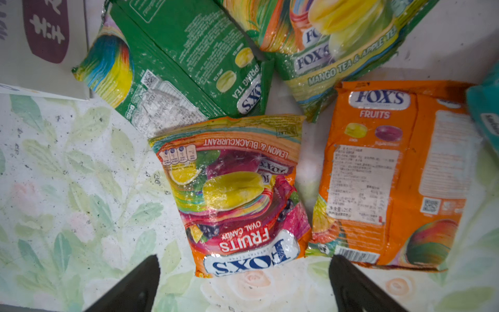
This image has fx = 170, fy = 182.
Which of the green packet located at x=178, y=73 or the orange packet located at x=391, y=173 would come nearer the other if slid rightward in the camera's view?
the green packet
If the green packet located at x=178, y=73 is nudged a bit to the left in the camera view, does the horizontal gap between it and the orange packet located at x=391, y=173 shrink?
no
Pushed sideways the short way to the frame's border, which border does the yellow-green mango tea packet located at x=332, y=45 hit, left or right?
right
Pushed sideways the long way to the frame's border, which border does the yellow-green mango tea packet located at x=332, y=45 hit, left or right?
left
